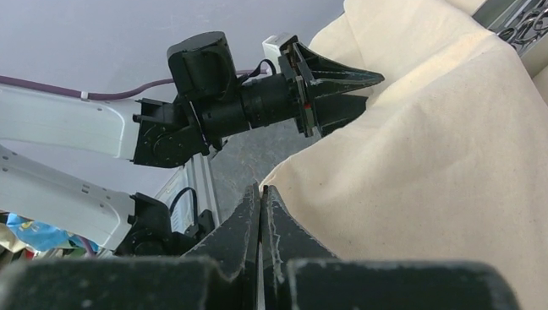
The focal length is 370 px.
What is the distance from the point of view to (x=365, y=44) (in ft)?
1.74

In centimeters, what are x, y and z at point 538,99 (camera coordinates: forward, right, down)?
(26.0, 18.7, -3.9)

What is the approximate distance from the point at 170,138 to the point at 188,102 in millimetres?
45

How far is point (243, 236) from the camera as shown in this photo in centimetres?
9.0

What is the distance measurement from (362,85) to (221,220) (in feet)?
1.06

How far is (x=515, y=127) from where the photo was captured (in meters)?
0.25

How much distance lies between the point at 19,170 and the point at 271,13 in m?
0.49

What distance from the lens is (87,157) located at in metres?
0.76

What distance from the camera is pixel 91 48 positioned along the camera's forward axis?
648 mm

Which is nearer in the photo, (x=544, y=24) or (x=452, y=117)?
(x=452, y=117)

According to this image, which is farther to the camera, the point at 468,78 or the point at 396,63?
the point at 396,63

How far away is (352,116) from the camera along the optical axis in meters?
0.42

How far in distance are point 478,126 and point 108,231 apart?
0.41 metres

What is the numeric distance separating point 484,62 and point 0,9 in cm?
70.0

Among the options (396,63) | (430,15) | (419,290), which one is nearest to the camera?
(419,290)

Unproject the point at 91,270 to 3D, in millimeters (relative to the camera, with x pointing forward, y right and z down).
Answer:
(33, -17, 11)

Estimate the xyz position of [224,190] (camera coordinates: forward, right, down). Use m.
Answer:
(0.632, -0.086, 0.061)

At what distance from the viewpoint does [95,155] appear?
2.510 ft

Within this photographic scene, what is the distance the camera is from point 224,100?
41.0cm

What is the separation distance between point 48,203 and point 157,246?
0.14 meters

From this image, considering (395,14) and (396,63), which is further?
(395,14)

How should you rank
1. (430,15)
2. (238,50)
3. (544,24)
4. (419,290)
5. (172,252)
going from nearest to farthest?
1. (419,290)
2. (544,24)
3. (430,15)
4. (172,252)
5. (238,50)

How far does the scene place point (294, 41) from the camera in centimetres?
48.5
